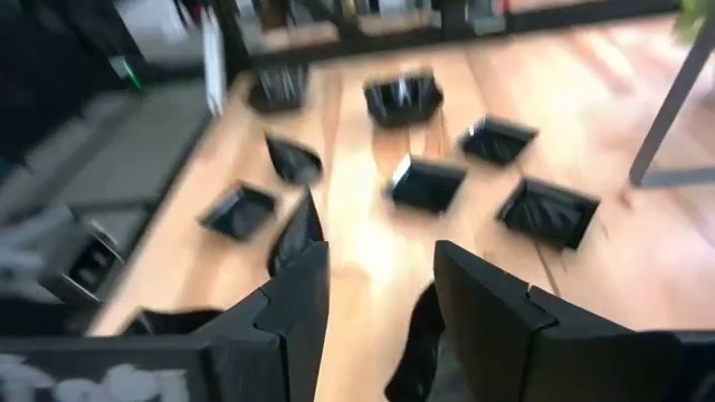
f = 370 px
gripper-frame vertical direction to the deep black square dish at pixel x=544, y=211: Down.
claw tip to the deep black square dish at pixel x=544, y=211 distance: 235 millimeters.
